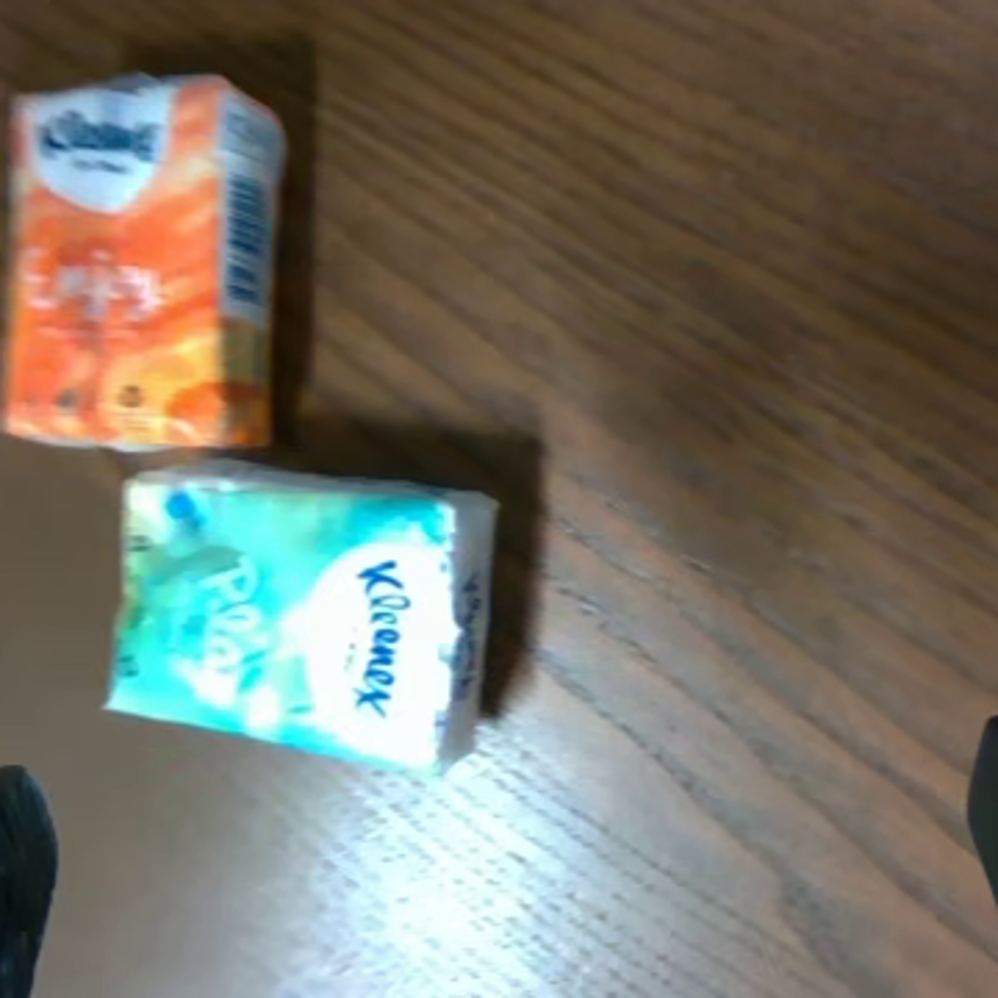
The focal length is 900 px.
Q: I'd like the real length of the green packet at column 306, row 578, please. Round it. Don't use digits.
A: seven centimetres
Q: Looking at the crinkled packet at column 145, row 153, how wide is it? Round it. Don't use digits.
A: five centimetres
Q: Looking at the green packet at column 306, row 578, how wide is it? Round it. Don't use digits.
A: five centimetres
